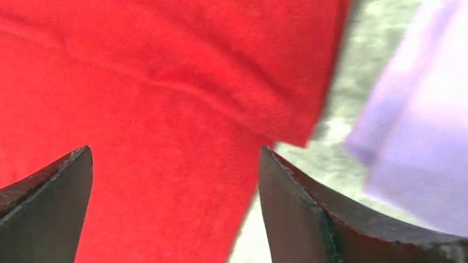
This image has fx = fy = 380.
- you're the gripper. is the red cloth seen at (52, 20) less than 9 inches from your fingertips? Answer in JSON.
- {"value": true}
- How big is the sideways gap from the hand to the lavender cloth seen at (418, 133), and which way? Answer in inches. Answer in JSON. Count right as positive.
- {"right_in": 3.6}
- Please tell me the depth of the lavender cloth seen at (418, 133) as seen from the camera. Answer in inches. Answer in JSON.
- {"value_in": 5.5}
